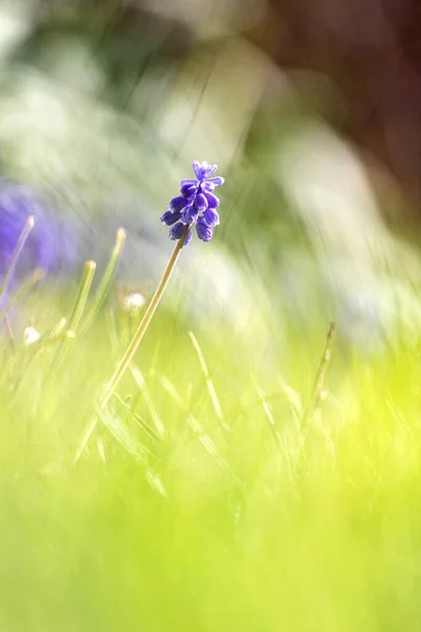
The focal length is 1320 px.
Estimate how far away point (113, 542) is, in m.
0.322
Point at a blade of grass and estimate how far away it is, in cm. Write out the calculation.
Location: (319, 379)
Endpoints: (304, 433), (334, 322)
Span in the image = sqrt((334 - 304)^2 + (433 - 322)^2) = 115 px
Actual span: about 4.1 cm
Distance from the camera = focal length * actual span / span in the image = 1320 * 4.1 / 115 = 47.1 cm
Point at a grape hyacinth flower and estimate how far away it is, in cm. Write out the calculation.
Location: (181, 233)
Endpoints: (76, 460), (215, 165)
Span in the image = sqrt((215 - 76)^2 + (460 - 165)^2) = 326 px
Actual span: about 11.1 cm
Distance from the camera = focal length * actual span / span in the image = 1320 * 11.1 / 326 = 44.9 cm
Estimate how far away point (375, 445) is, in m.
0.433
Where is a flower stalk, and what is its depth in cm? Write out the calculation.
Location: (133, 343)
Endpoints: (74, 461), (189, 228)
Span in the image = sqrt((189 - 74)^2 + (461 - 228)^2) = 260 px
Actual span: about 8.4 cm
Distance from the camera = focal length * actual span / span in the image = 1320 * 8.4 / 260 = 42.6 cm
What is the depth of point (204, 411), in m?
0.465
